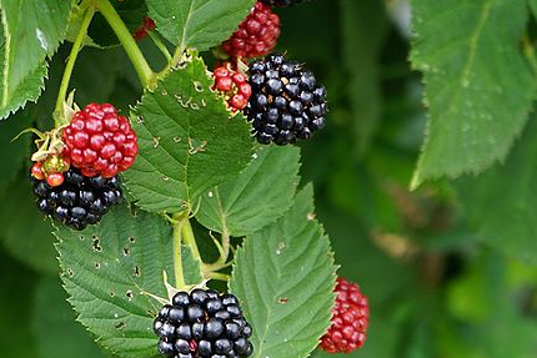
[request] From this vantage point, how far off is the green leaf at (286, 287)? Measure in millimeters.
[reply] Its depth is about 344 millimeters.
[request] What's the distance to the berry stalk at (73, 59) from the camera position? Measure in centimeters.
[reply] Looks like 31.8 centimeters.
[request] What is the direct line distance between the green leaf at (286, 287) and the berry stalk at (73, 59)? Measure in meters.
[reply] About 0.075 meters.
